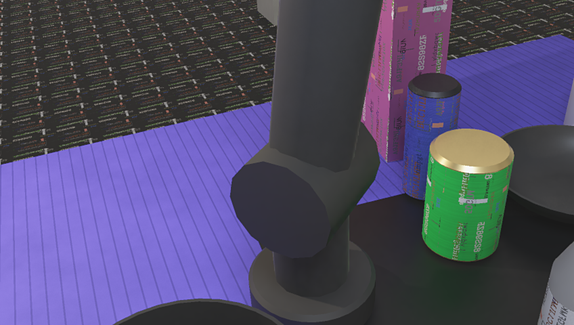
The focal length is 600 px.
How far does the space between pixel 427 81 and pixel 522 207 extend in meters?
0.174

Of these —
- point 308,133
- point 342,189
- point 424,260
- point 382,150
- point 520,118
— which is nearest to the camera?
point 308,133

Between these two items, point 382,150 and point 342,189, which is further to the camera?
point 382,150

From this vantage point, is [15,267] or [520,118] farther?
[520,118]

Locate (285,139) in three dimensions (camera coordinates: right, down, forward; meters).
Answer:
(-0.001, -0.016, 0.421)

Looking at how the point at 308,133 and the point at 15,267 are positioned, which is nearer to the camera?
the point at 308,133

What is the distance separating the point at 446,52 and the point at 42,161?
0.524 m

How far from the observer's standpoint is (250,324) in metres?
0.423

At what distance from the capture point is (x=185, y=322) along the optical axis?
43.4cm

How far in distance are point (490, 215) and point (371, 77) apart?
0.818 feet

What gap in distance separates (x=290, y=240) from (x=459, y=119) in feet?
1.454

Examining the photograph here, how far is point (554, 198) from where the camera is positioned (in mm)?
642

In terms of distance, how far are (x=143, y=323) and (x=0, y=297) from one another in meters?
0.230

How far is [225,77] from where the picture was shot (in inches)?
114.56

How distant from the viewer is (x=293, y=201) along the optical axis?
0.427 meters

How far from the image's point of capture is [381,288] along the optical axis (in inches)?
21.73

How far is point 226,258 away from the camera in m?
0.601

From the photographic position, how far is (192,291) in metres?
0.565

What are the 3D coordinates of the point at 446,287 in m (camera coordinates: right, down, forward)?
(0.147, 0.115, 0.548)

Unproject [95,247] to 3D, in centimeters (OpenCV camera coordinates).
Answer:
(-20.1, 8.9, 62.7)

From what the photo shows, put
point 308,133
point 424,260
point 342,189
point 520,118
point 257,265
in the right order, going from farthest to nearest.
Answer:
point 520,118 > point 424,260 > point 257,265 > point 342,189 > point 308,133

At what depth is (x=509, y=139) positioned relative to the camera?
690 millimetres

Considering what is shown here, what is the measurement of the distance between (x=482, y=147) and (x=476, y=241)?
8.8 cm
